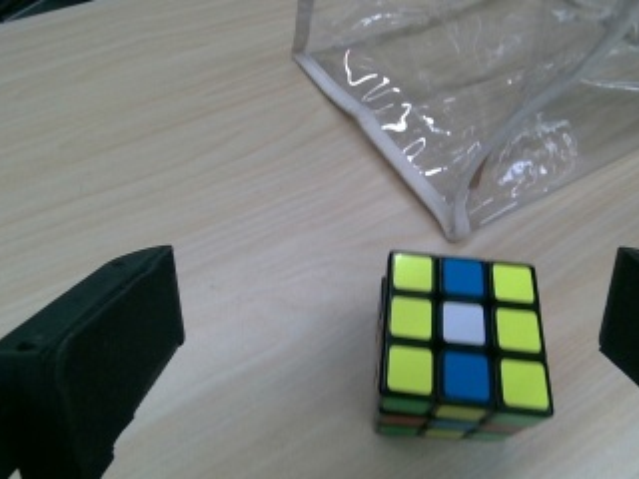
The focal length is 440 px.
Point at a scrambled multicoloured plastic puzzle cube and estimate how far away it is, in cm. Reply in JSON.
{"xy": [464, 386], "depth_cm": 14.0}
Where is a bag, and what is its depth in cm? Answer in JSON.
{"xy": [502, 92], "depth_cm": 30.7}
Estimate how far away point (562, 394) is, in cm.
19.4
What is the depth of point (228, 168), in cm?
26.8
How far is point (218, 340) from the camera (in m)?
0.207
